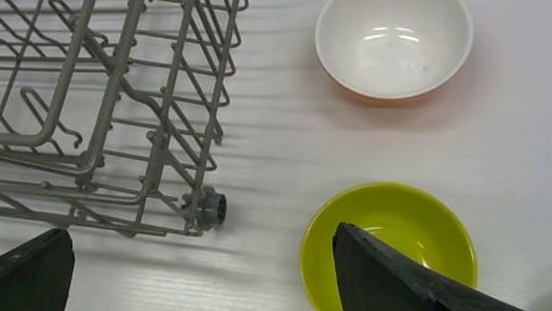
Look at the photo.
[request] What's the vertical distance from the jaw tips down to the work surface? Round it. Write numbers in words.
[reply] twenty-five centimetres
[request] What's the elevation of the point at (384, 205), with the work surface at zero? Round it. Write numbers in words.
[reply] three centimetres
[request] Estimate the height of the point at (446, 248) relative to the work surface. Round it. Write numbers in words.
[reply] three centimetres
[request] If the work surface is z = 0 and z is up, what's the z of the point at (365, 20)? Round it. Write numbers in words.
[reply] two centimetres
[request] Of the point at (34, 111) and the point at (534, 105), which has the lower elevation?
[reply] the point at (534, 105)
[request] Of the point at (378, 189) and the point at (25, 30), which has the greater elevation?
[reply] the point at (378, 189)
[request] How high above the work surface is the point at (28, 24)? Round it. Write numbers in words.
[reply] four centimetres
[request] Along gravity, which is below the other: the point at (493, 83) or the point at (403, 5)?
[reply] the point at (493, 83)
